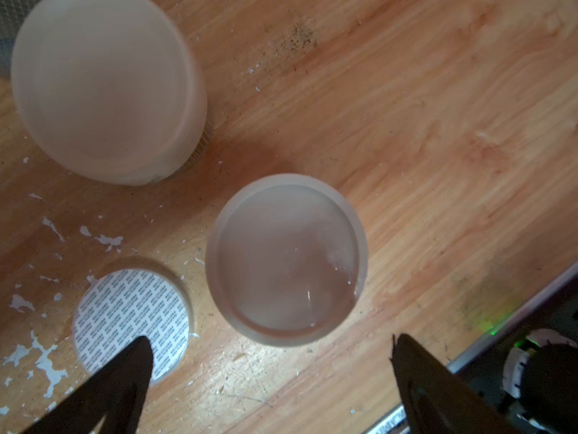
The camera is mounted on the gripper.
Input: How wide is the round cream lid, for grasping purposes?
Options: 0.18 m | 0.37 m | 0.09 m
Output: 0.09 m
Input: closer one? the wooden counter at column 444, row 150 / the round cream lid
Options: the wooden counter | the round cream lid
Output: the round cream lid
